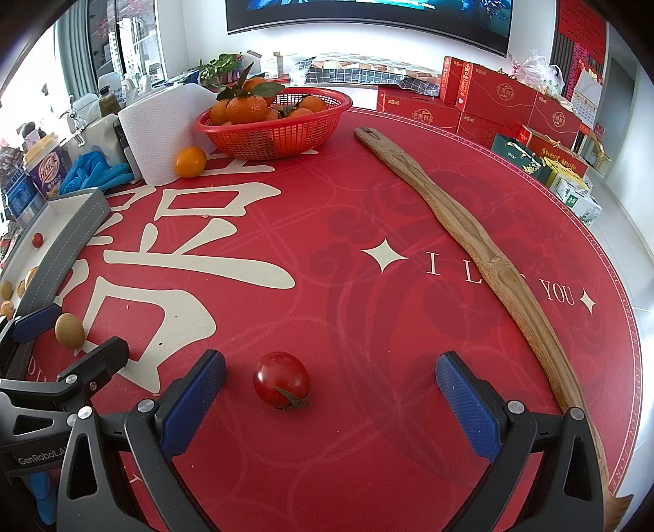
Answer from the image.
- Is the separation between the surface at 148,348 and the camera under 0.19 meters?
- Yes
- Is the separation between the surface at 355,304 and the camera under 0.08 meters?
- No
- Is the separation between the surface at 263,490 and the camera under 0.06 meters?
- No
